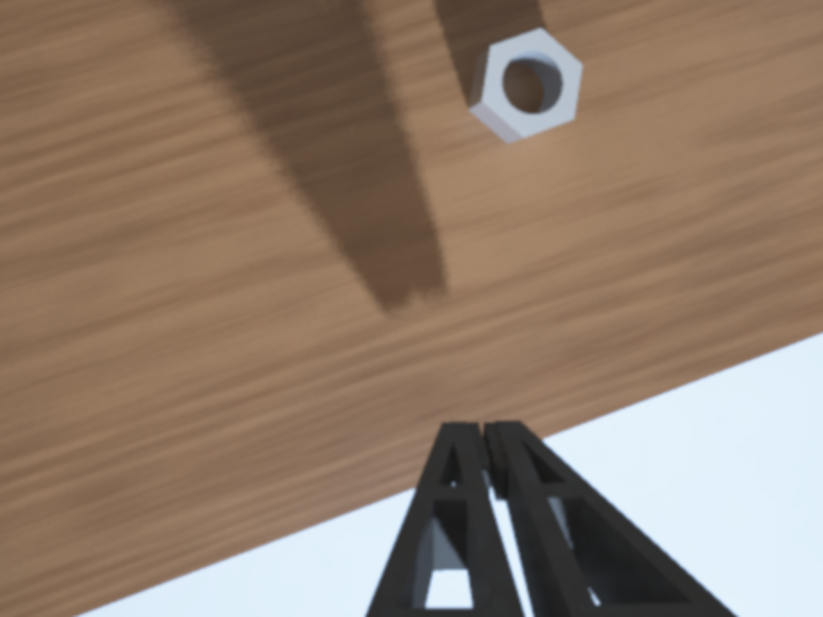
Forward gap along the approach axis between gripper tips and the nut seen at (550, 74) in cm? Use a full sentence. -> The axial distance from the jaws to the nut seen at (550, 74) is 2.8 centimeters.
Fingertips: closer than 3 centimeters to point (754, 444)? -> No
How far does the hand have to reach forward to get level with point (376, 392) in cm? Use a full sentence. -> Counting only the direction the gripper points, point (376, 392) is ahead of the jaw tips by 1.2 centimeters.
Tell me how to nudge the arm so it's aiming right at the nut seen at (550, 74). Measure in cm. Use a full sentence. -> The lateral and vertical move bringing the gripper in line with the nut seen at (550, 74) is 1.6 centimeters right and 6.6 centimeters up.
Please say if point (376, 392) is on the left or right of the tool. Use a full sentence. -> Compared with the jaws, point (376, 392) is off to the left.
